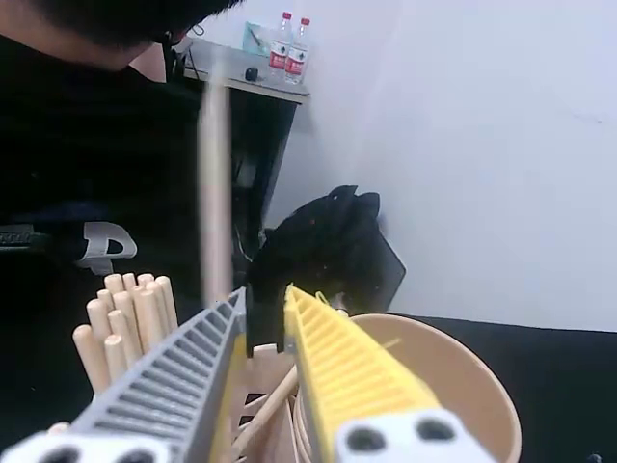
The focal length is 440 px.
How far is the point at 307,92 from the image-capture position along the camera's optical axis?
4.455 feet

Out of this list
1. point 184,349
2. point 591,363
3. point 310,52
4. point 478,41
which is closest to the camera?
point 184,349

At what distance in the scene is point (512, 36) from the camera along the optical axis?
84.1 centimetres

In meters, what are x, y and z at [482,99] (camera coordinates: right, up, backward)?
(0.378, 0.258, -0.903)

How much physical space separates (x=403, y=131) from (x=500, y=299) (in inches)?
19.41

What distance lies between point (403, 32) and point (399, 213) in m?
0.47

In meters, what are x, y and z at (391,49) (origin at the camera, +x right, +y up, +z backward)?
(0.253, 0.474, -1.185)

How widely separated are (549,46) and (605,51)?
0.11 metres

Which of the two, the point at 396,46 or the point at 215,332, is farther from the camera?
the point at 396,46

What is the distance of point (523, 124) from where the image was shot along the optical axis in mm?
808

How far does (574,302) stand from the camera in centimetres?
70.2

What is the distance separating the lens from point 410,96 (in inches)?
43.60

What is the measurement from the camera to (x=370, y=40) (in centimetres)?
125.5

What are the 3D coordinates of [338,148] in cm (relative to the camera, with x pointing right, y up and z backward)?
(12.8, 24.2, -136.5)

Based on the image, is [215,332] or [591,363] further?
[591,363]

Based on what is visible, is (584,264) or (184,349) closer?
(184,349)

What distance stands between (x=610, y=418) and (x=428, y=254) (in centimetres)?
60.5

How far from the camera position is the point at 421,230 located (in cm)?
104.4

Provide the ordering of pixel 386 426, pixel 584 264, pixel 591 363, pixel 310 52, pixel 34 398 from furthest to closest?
pixel 310 52 > pixel 584 264 > pixel 591 363 > pixel 34 398 > pixel 386 426

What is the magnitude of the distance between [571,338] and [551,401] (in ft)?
0.28

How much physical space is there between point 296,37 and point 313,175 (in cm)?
42.4

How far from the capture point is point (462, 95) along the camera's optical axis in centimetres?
95.2

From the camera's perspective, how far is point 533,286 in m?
0.77
